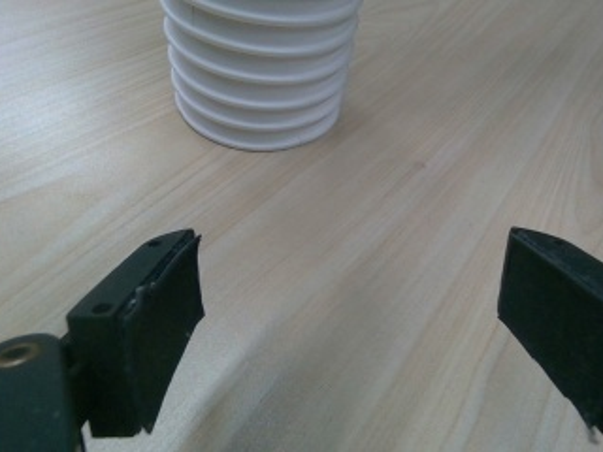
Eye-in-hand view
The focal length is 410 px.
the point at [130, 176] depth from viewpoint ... 17.4 cm
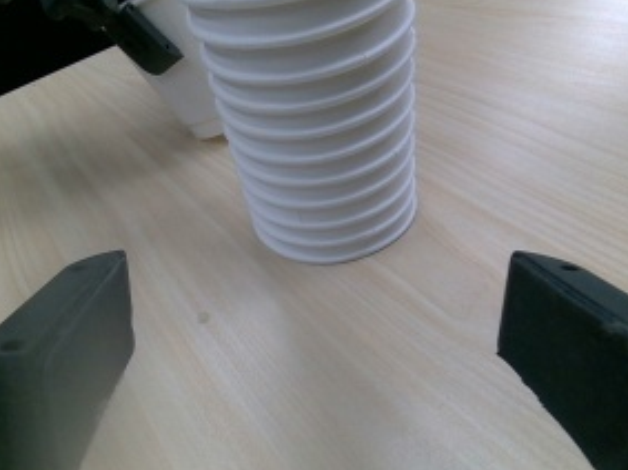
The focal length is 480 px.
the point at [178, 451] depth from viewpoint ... 17.5 cm
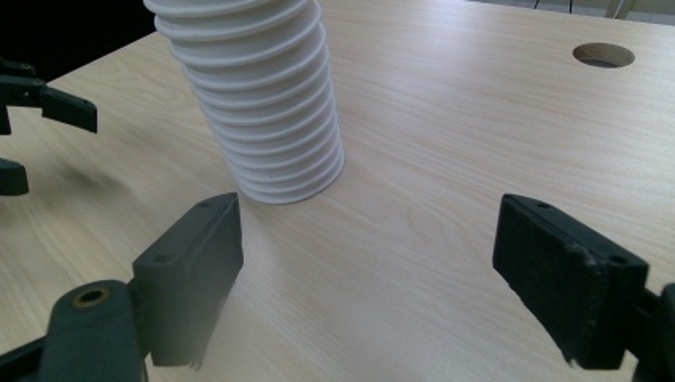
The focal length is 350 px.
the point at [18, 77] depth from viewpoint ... 25.4 cm
